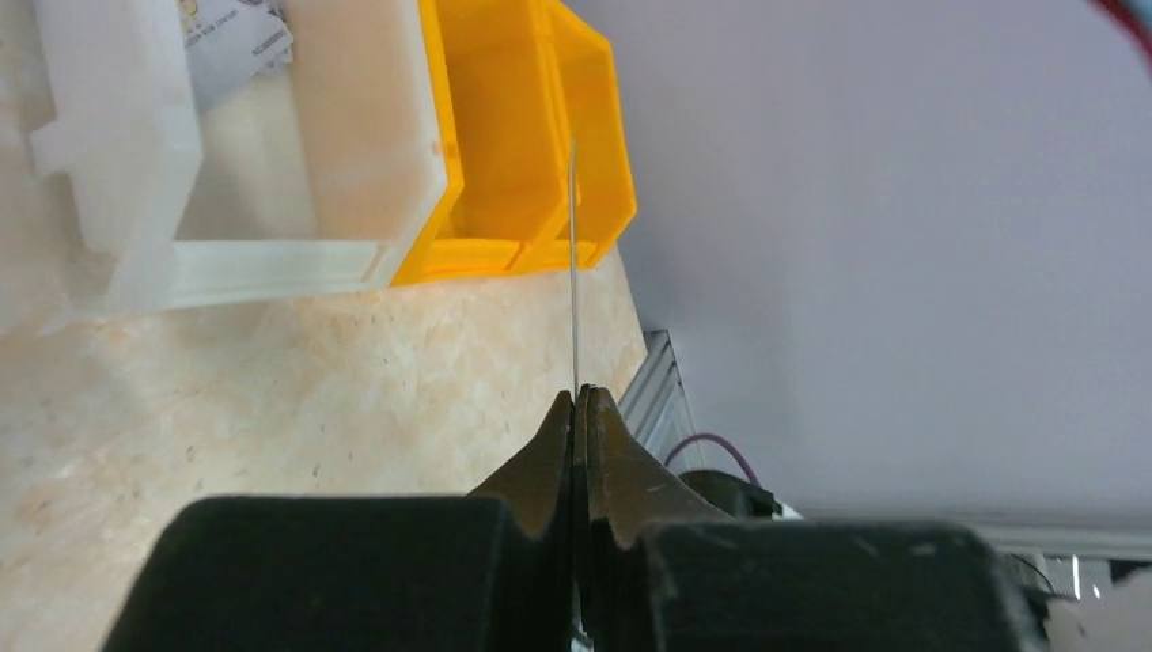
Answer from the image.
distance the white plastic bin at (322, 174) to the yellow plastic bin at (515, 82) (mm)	144
